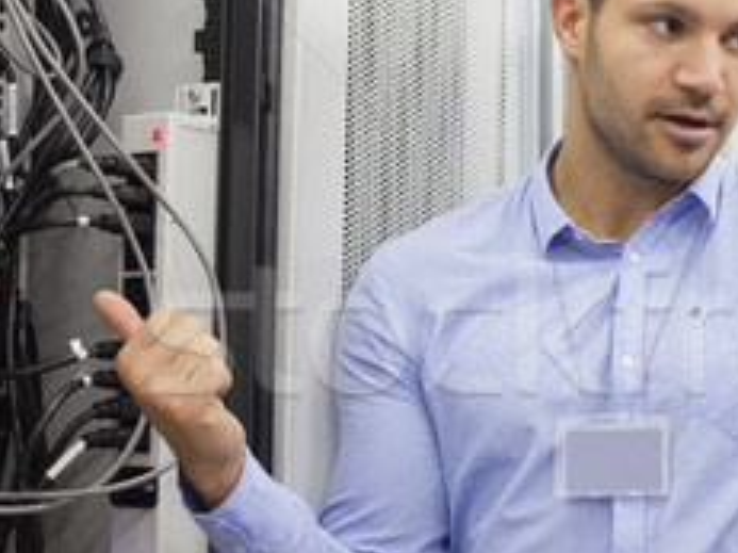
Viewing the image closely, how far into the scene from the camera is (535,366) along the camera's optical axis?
4.62 feet

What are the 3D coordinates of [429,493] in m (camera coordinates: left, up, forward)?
(-0.06, -0.23, 1.44)

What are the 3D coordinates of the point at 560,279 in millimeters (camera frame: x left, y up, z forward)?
(-205, -3, 1465)

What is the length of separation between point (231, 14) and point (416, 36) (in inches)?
8.9

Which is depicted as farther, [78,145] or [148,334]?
[78,145]

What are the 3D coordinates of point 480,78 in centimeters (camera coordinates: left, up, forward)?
(-14, 24, 171)

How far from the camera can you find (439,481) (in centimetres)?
146

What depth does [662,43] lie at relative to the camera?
142cm

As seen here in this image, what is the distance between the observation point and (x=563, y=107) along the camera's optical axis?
5.81 feet

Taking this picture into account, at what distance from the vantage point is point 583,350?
142 centimetres

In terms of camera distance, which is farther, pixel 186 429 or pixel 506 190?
pixel 506 190

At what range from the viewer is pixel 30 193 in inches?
64.7

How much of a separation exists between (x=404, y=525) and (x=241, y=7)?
0.58 metres

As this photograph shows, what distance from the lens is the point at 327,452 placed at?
155 centimetres

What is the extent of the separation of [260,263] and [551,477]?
1.29 ft

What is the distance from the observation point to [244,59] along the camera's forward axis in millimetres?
1523

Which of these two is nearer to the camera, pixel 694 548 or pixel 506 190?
pixel 694 548

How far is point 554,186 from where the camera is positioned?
1549mm

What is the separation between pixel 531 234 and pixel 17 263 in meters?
0.63

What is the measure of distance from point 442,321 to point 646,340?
0.22 m

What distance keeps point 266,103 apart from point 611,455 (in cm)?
53
